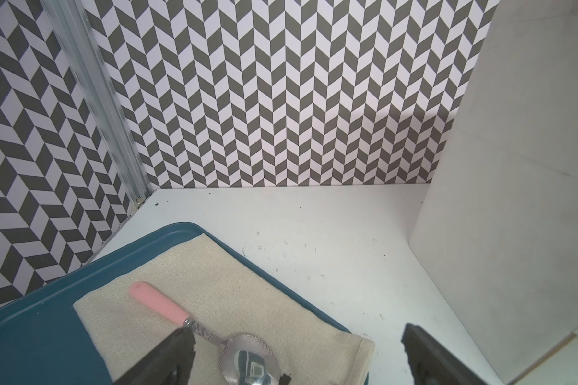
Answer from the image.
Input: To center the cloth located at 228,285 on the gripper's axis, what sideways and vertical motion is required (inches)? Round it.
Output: left: 3 / down: 4
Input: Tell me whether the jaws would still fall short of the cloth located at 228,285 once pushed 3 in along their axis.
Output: yes
